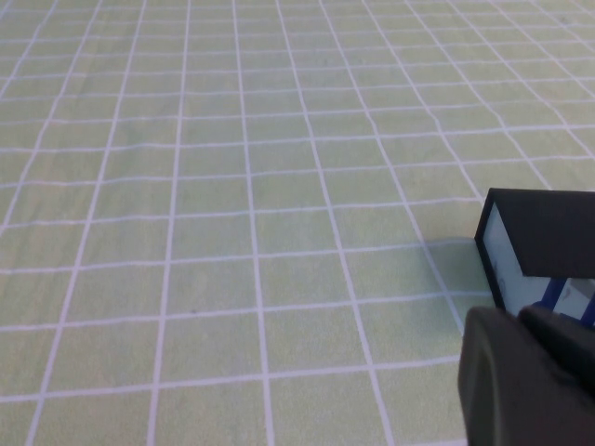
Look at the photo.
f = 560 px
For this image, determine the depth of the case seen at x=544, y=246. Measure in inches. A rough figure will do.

10 in

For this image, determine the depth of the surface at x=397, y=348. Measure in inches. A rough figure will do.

11 in

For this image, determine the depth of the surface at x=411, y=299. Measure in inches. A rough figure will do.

11 in

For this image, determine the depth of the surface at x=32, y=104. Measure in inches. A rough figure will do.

17 in

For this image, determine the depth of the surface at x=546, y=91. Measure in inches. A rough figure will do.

19 in

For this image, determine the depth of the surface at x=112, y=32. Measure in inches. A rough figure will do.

22 in

